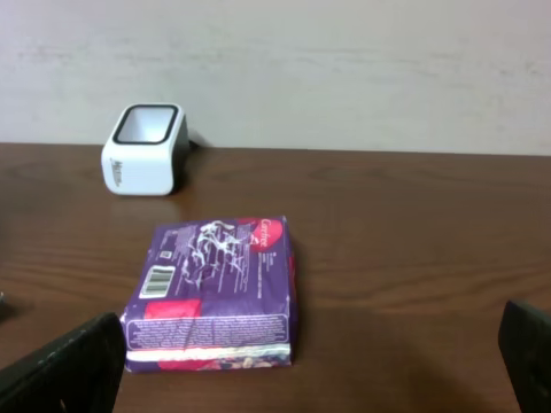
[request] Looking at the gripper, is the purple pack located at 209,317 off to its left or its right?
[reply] My answer: left.
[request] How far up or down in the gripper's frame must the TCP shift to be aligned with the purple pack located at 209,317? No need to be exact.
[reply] Shift 0.10 meters down.
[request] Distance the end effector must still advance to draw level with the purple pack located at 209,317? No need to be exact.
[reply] 0.12 meters along the approach axis.
